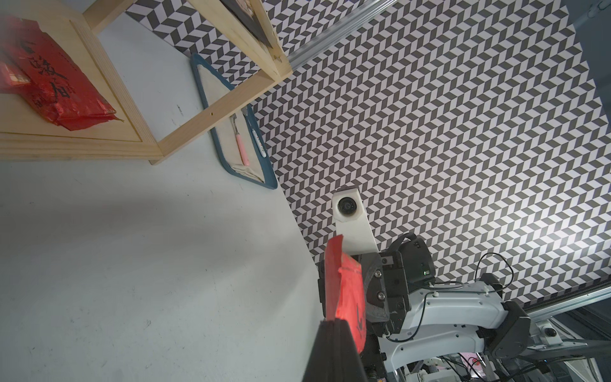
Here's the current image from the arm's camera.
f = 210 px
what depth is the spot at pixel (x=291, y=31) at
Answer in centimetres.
62.2 cm.

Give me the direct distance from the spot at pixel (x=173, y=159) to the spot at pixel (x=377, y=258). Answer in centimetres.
34.2 cm.

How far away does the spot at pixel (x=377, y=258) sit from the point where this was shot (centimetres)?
22.1 cm.

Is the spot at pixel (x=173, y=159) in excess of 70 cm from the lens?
No.

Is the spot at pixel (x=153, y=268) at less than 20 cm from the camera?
No.

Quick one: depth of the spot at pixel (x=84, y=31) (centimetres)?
26.3 cm.

